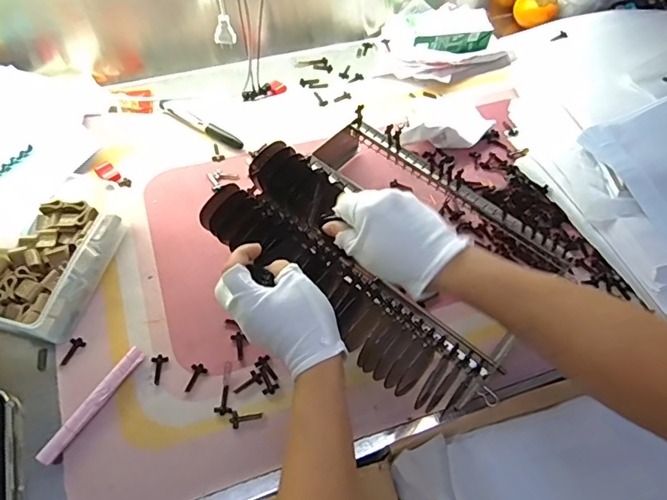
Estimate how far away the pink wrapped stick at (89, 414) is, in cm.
45.9
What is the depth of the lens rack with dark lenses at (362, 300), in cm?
46.3
